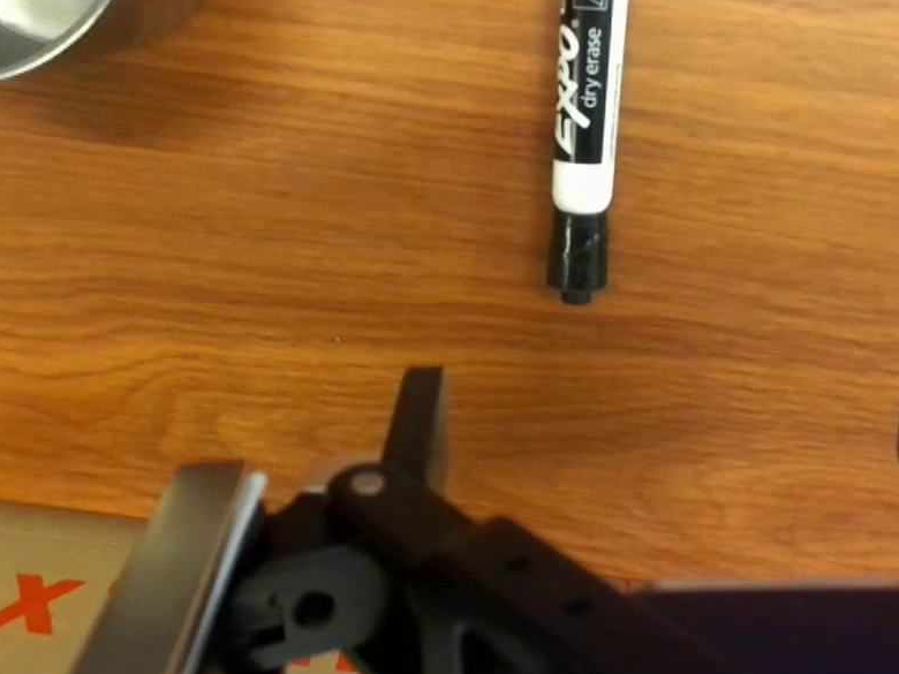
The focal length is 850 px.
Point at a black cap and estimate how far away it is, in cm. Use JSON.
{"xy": [580, 232], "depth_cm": 24.6}
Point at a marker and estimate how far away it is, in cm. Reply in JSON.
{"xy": [590, 148], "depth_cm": 23.5}
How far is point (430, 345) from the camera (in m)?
0.274
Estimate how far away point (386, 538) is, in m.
0.104
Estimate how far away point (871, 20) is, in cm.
23.9
